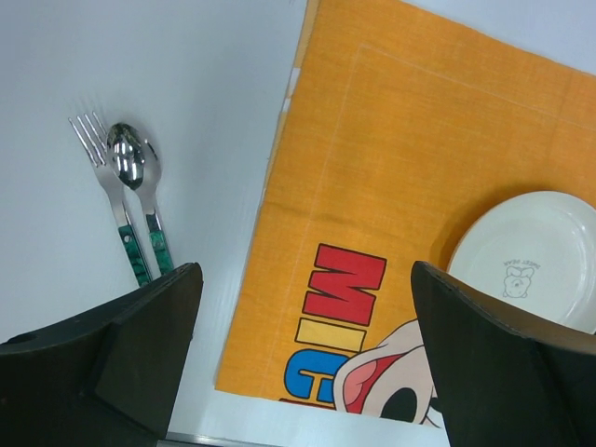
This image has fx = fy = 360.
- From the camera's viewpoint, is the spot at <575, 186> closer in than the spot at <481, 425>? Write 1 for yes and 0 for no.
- 0
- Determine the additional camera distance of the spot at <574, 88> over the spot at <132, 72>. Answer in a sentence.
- The camera's distance to the spot at <574, 88> is greater than its distance to the spot at <132, 72> by 53 mm.
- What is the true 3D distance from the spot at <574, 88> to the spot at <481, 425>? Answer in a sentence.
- The real-world distance between the spot at <574, 88> and the spot at <481, 425> is approximately 410 mm.
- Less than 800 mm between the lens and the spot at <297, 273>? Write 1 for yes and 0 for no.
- 1
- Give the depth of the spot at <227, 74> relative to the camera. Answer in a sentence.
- Measured from the camera, the spot at <227, 74> is 326 mm away.
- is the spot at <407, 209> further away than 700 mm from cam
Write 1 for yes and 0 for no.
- 0
